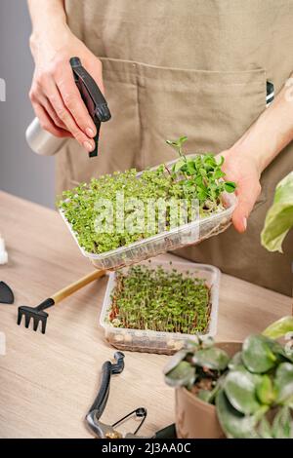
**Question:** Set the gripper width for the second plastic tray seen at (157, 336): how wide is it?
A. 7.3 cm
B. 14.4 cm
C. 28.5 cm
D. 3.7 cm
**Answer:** B. 14.4 cm

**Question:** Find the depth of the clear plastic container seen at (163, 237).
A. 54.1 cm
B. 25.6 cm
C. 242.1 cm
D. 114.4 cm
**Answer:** D. 114.4 cm

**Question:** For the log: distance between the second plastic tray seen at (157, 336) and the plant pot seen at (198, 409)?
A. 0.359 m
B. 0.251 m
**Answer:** B. 0.251 m

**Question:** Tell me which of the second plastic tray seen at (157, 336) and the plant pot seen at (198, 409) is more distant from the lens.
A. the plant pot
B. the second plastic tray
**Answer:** B. the second plastic tray

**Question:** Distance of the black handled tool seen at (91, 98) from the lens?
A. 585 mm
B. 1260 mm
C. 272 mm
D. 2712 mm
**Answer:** B. 1260 mm

